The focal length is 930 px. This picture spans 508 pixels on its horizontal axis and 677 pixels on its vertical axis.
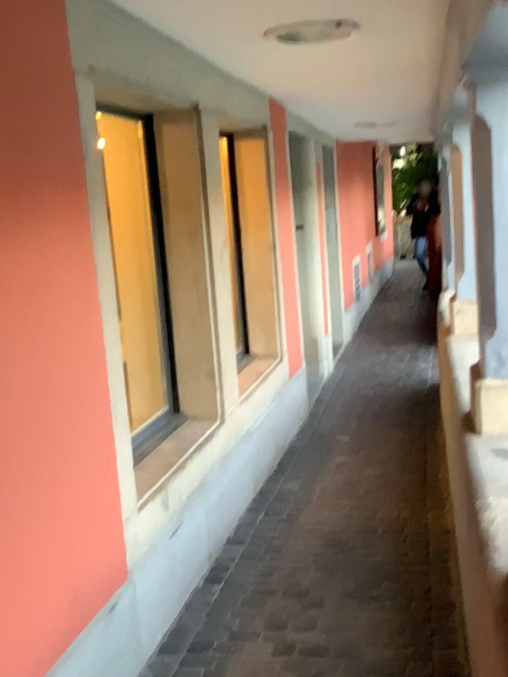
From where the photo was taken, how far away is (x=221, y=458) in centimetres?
424

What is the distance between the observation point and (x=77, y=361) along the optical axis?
2667 mm

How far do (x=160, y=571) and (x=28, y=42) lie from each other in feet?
5.95

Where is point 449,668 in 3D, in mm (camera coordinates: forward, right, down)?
(2851, 610, 1031)

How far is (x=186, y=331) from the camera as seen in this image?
418cm

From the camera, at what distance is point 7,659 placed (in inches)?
85.1

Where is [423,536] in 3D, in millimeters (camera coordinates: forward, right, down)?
(4003, 737, 866)

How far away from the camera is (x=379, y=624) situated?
3.21 meters

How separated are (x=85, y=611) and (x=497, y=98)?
1.91m

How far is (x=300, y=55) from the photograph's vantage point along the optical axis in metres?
3.93

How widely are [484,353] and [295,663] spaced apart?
1171 millimetres

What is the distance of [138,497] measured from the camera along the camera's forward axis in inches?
132

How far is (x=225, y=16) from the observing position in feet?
10.5

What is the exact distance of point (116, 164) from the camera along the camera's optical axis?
3.60m

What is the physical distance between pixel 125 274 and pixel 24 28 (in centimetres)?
137

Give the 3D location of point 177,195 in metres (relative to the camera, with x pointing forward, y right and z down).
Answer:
(4.09, -0.33, -0.62)
